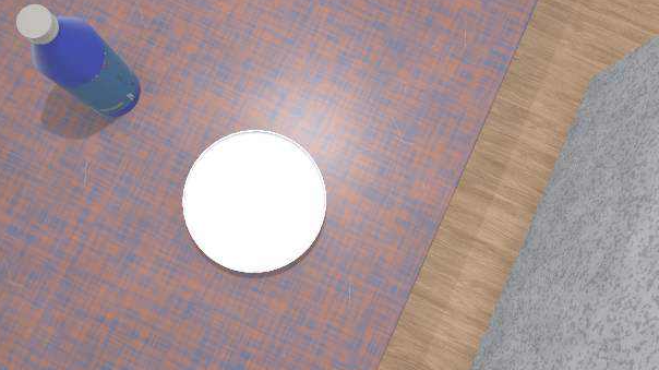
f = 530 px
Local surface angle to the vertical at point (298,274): 90°
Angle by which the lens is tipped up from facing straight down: 9°
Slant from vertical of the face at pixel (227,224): 90°
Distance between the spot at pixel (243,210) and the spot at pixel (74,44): 9.5 inches
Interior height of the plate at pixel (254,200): 0.5 inches
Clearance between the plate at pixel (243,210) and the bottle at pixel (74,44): 4.1 inches
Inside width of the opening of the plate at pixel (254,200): 6.3 inches
